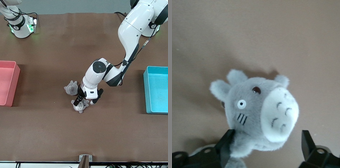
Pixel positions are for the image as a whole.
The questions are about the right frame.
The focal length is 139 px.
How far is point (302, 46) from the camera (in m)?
0.211
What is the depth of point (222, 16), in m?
0.159
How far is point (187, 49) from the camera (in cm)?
15.4
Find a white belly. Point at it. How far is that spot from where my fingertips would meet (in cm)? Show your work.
Where the fingertips would meet: pixel (268, 139), depth ≈ 16.4 cm
White belly: pixel (280, 115), depth ≈ 14.3 cm
Ahead = object depth - fingertip depth = 14.3 - 16.4 = -2.1 cm
Right of the fingertips ≈ 1.4 cm
Down from the fingertips ≈ -3.3 cm
Straight-line distance = √(ahead² + right² + down²) = √((-2.1)² + 1.4² + (-3.3)²) = 4.2 cm
